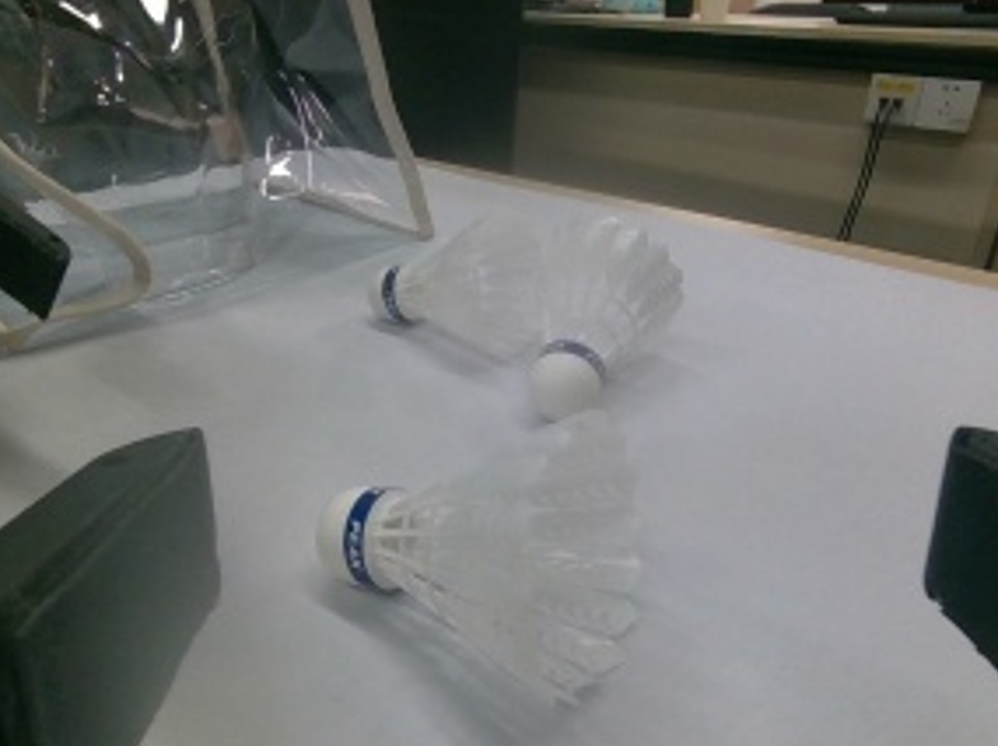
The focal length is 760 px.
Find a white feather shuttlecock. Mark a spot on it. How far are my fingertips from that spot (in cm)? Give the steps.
Where the fingertips would meet: pixel (563, 449), depth ~ 11.2 cm
White feather shuttlecock: pixel (463, 292), depth ~ 30.9 cm
Ahead = object depth - fingertip depth = 30.9 - 11.2 = 19.7 cm
Right of the fingertips ~ -2.5 cm
Down from the fingertips ~ -5.2 cm
Distance = sqrt(ahead**2 + right**2 + down**2) = sqrt(19.7**2 + (-2.5)**2 + (-5.2)**2) = 20.5 cm
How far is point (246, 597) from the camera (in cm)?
19.8
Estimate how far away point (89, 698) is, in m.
0.059
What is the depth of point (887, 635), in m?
0.188
